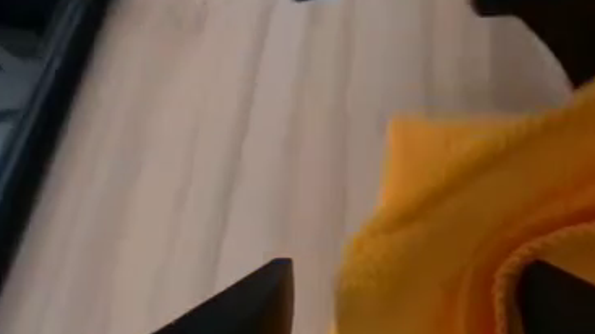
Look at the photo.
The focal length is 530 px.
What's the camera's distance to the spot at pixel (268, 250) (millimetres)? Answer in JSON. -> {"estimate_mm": 209}
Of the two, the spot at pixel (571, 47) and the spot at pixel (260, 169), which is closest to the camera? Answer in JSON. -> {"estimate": "spot at pixel (571, 47)"}
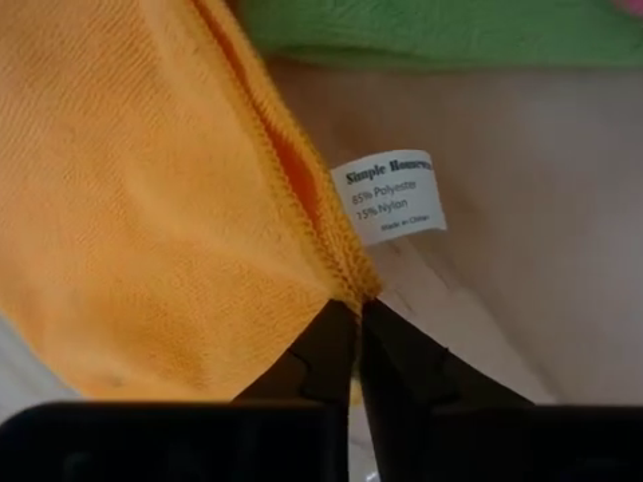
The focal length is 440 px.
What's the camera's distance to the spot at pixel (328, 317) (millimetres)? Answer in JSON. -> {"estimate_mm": 90}
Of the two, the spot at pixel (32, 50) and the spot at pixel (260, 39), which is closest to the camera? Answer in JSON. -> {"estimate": "spot at pixel (260, 39)"}
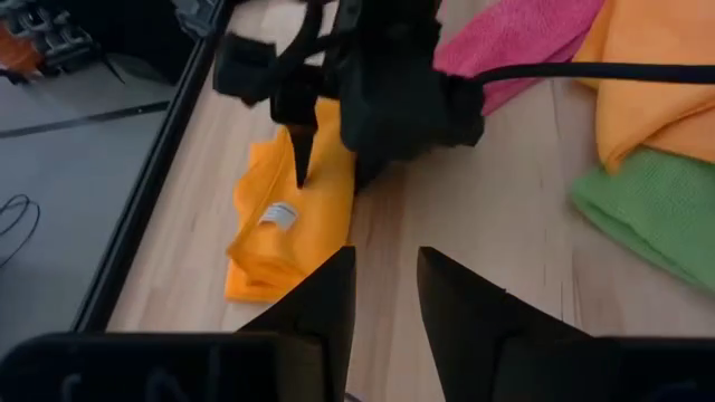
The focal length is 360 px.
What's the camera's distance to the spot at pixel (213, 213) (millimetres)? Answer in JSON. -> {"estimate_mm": 348}
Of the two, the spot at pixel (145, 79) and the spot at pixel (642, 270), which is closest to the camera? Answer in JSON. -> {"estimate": "spot at pixel (642, 270)"}
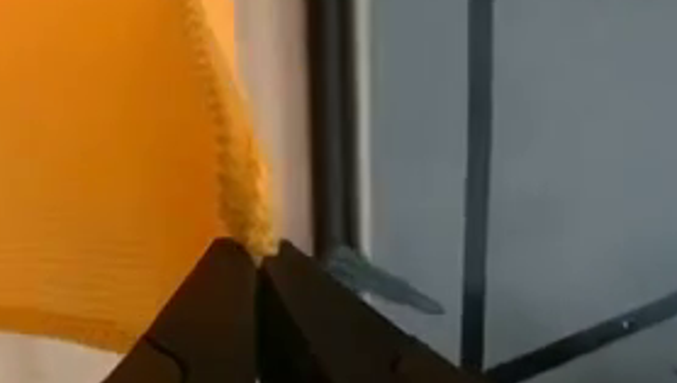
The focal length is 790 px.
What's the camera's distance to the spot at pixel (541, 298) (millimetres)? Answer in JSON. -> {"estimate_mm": 2024}
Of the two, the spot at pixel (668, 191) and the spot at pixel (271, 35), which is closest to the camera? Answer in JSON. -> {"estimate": "spot at pixel (271, 35)"}
